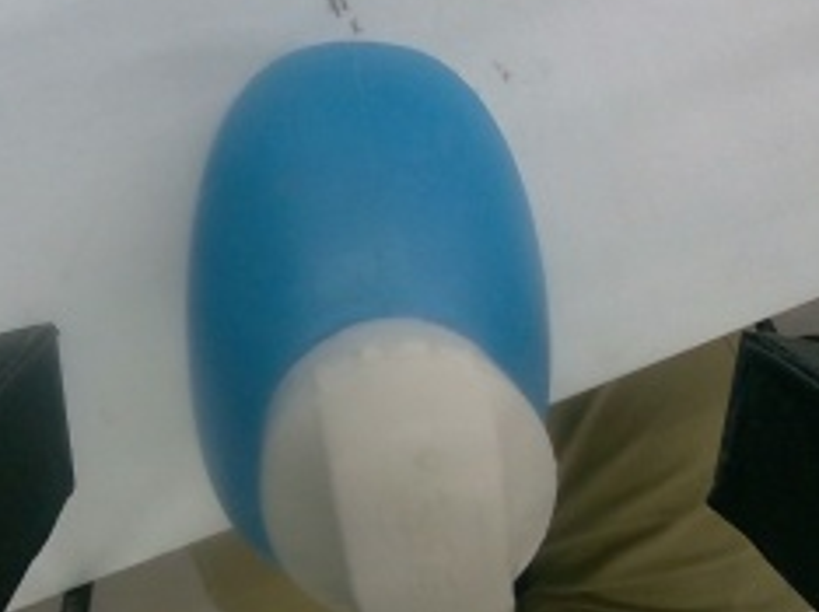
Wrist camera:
straight-line distance the bottle at pixel (369,295) to the white cap at pixel (411,466) (cm) = 2.4
gripper opening for the white cap at pixel (411,466) (cm) = 3.2
the white cap at pixel (411,466) distance from viewpoint (cm) = 7.5
